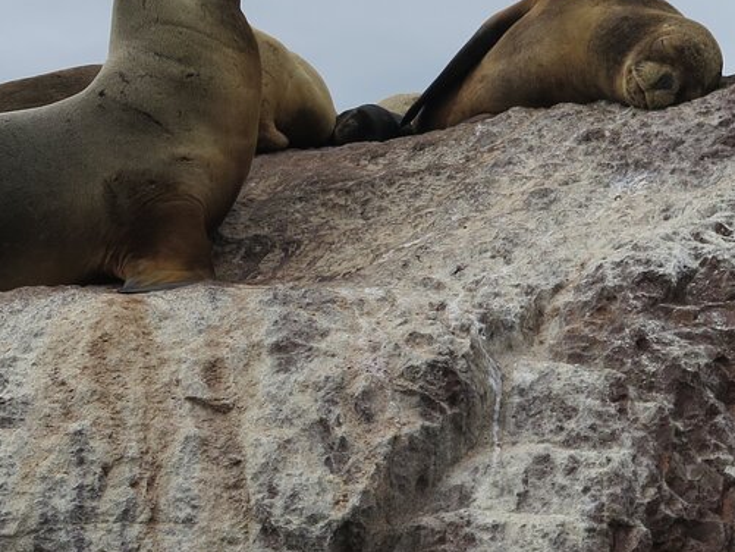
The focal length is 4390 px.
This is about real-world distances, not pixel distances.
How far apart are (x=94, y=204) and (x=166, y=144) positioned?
418 millimetres

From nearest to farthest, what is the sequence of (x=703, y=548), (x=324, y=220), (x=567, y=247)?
(x=703, y=548) < (x=567, y=247) < (x=324, y=220)

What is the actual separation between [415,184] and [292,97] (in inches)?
156

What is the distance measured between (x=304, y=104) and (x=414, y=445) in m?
8.05

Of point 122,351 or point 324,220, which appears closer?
point 122,351

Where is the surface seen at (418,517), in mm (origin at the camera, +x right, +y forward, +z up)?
(116, 10024, -549)

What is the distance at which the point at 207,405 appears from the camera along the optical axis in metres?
10.6

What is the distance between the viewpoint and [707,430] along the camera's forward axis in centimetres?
1026

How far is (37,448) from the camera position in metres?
10.5

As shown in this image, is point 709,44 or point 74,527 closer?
point 74,527

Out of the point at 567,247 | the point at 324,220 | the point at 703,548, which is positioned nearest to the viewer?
the point at 703,548

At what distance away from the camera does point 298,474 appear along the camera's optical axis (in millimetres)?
10079

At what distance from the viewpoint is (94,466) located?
34.1ft

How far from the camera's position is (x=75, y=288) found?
12494 millimetres

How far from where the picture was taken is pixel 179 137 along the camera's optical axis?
13997 millimetres

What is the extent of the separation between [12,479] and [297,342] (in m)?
0.88

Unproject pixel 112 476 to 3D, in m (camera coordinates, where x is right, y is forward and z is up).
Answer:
(-0.60, 10.35, -0.47)

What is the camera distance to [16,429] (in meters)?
10.7

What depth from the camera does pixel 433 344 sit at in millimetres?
10620

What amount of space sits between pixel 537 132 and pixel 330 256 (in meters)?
1.28

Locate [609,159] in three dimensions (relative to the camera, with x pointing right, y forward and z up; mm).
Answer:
(723, 13156, 349)

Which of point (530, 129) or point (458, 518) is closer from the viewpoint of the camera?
point (458, 518)

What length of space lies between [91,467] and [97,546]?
0.35m
